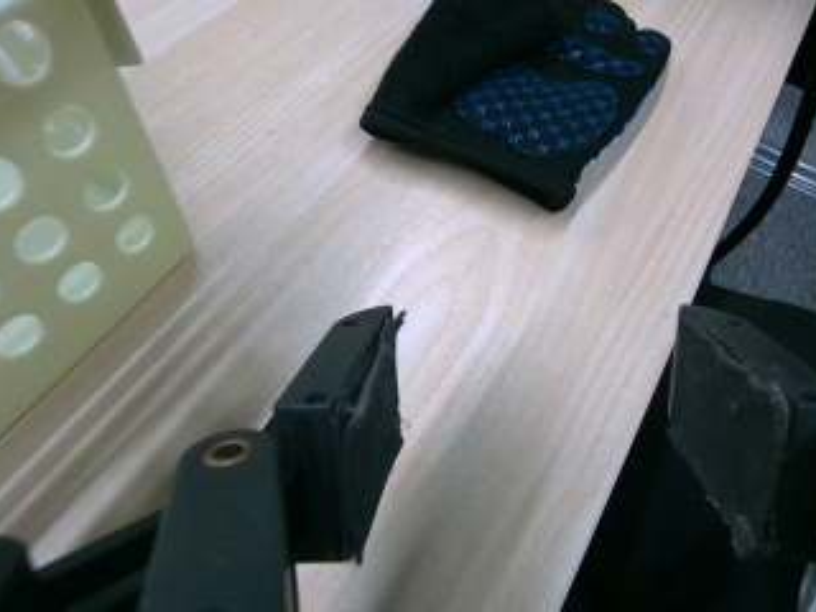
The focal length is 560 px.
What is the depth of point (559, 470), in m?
0.134
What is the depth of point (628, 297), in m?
0.162
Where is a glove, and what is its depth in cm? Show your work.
Position in the image: (521, 77)
Endpoints: (410, 34), (624, 124)
Size in the image = √((624 - 410)² + (124 - 34)²) = 232 px
Real size ≈ 7.8 cm
Depth = focal length × real size / size in the image = 560 × 7.8 / 232 = 18.8 cm
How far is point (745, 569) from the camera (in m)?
0.226
